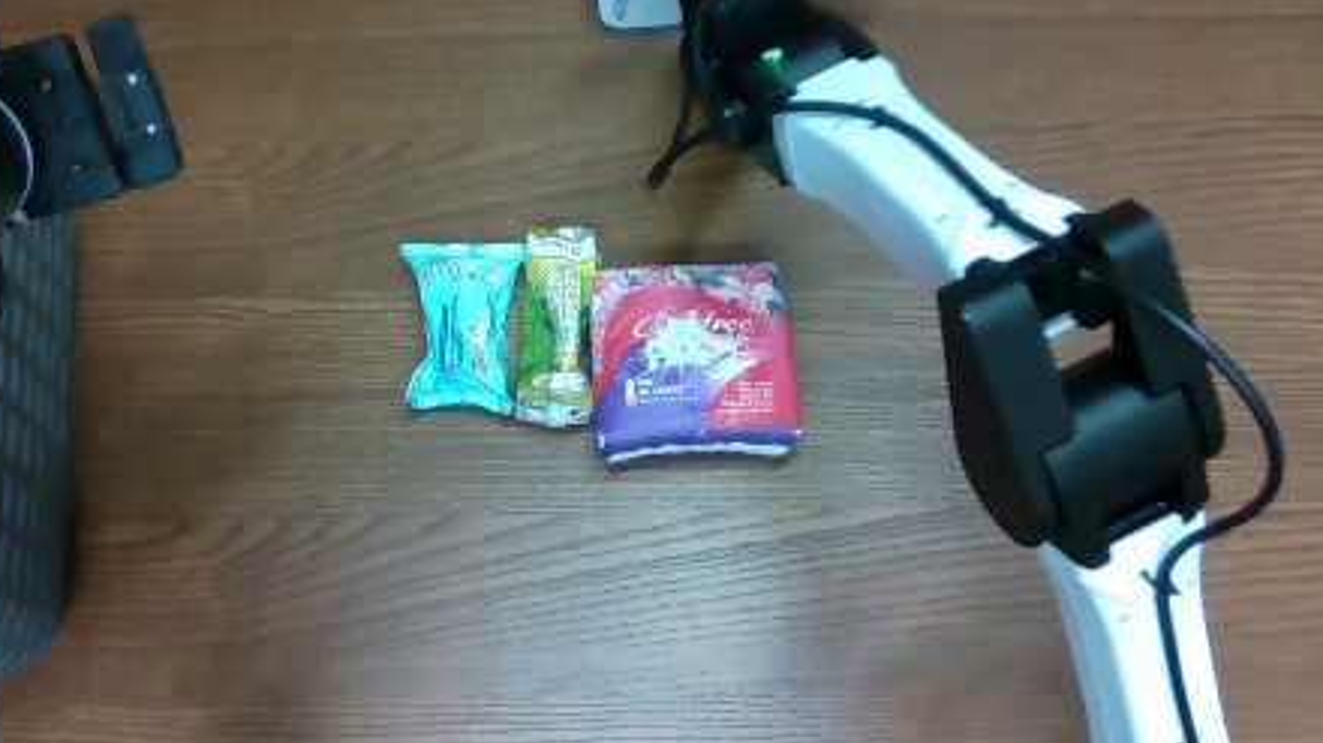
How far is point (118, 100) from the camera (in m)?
0.555
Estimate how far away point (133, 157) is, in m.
0.562
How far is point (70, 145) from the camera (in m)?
0.538
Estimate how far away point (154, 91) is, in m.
0.556
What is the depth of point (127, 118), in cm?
55.8
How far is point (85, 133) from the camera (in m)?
0.538
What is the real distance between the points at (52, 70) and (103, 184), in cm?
4.7
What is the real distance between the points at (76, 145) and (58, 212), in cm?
2.8
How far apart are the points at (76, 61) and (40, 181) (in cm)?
4.9
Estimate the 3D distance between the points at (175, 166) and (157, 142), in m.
0.012
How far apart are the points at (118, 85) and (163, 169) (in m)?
0.038
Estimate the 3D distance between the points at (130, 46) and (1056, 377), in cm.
39.5
